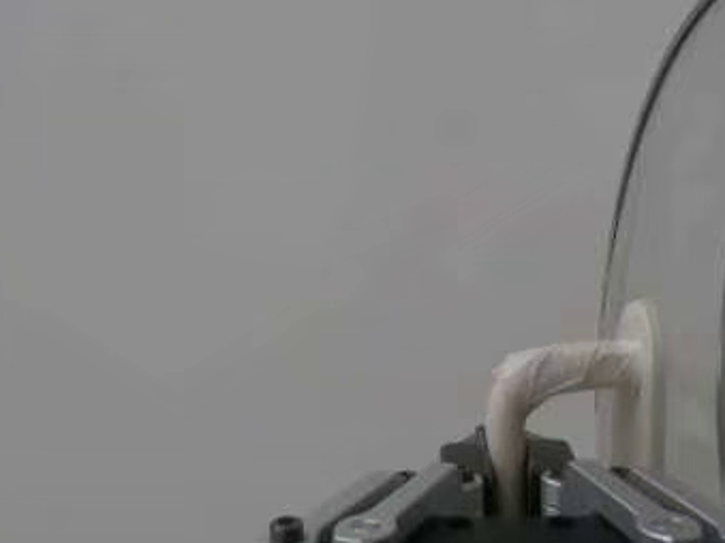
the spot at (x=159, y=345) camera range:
54.3cm
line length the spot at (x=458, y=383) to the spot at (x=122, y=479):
25.6cm
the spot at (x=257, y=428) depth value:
53.4cm
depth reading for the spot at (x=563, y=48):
53.0cm
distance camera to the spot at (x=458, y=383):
52.3cm
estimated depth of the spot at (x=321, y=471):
52.8cm
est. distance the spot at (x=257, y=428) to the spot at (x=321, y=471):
5.7cm
